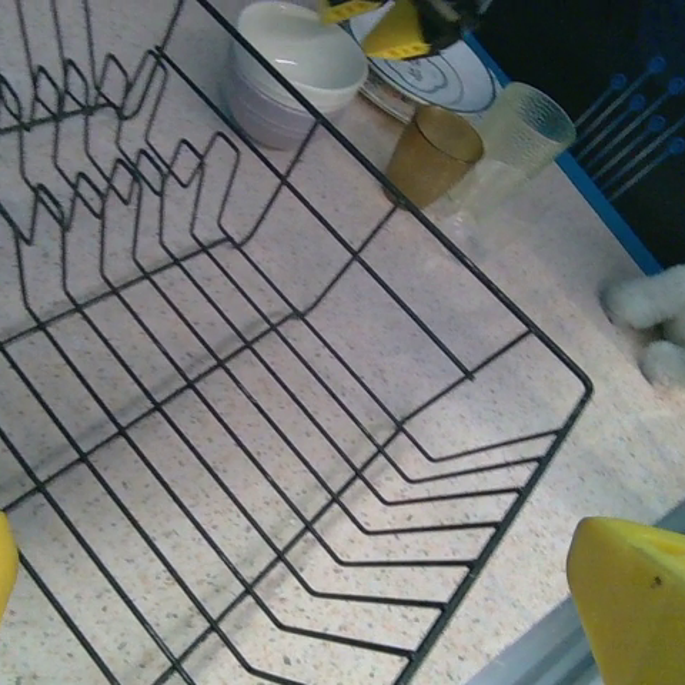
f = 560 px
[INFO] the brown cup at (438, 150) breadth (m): 0.09
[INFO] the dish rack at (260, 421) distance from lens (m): 0.37
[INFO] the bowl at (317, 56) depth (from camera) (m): 0.48
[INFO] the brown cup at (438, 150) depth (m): 0.47
